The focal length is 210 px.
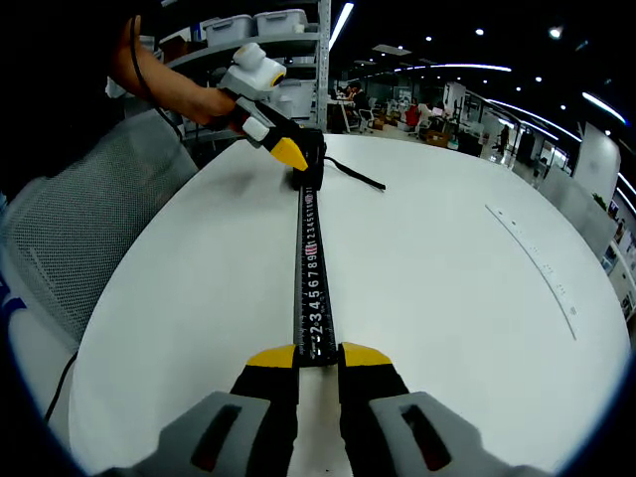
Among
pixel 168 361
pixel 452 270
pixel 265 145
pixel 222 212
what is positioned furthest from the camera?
pixel 222 212

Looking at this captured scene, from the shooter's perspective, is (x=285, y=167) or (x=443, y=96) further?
(x=443, y=96)

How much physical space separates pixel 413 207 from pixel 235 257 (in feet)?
0.817

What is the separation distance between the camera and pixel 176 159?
13.56 inches

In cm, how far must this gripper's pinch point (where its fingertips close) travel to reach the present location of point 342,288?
5.8

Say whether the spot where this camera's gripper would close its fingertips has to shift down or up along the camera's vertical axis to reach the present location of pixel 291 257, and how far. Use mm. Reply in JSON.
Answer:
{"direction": "up", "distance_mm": 49}

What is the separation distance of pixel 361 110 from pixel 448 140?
220.3 cm

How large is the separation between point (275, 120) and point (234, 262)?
24.0 cm

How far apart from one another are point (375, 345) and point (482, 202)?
1.241 ft

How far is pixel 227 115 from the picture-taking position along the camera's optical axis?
235mm

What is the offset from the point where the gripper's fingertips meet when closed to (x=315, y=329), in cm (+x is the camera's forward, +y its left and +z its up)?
(0.1, 0.9, 0.8)

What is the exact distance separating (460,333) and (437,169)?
1.420 feet

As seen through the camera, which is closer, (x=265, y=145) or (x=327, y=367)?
(x=327, y=367)

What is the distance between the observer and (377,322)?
15.2 centimetres

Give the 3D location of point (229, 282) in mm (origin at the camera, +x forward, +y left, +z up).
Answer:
(176, 85, -34)

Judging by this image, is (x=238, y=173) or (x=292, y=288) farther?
(x=238, y=173)

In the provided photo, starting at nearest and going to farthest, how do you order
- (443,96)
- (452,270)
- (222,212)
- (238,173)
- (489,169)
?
(452,270), (222,212), (238,173), (489,169), (443,96)

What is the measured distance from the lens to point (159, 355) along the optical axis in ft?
0.368

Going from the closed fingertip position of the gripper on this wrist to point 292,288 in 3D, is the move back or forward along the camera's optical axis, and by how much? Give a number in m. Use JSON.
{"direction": "forward", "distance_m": 0.049}

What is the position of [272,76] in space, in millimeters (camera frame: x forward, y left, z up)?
(206, 66, 224)

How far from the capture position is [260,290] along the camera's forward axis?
0.171 metres

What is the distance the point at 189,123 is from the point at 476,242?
5.492ft

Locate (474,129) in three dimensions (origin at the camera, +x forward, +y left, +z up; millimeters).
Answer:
(3974, -4153, 3157)

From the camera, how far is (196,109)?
0.214 metres

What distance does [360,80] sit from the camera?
4.568 meters

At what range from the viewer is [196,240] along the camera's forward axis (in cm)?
21.7

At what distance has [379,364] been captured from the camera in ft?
0.258
